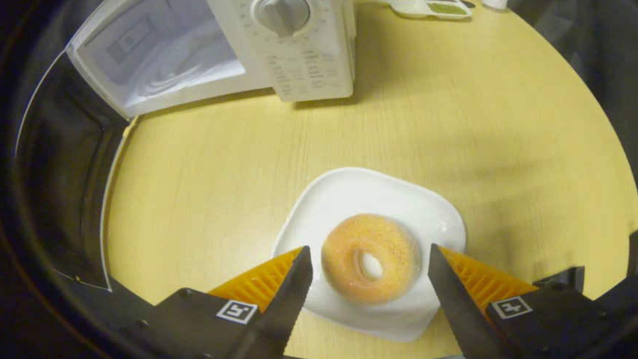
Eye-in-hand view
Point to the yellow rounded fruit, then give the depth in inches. I can't answer that: there isn't a yellow rounded fruit in the photo.
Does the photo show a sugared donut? Yes.
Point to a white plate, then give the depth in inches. 368,193, 7.1in
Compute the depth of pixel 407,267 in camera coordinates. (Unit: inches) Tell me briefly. That's 5.4in.
